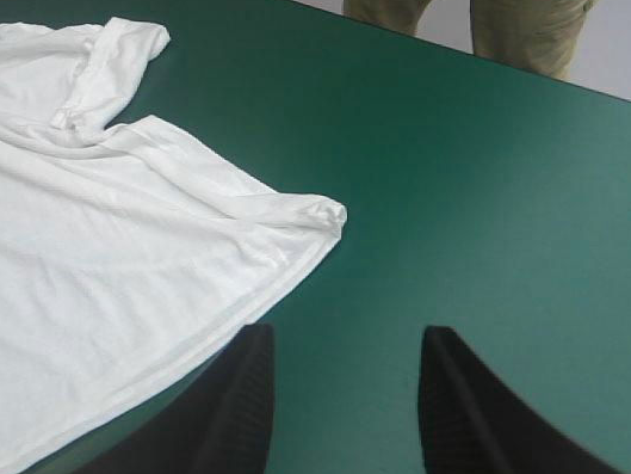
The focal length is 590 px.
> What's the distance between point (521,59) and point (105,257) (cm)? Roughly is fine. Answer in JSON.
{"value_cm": 67}
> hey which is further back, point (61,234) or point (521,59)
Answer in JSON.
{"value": "point (521,59)"}
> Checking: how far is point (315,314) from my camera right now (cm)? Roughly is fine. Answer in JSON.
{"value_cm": 51}
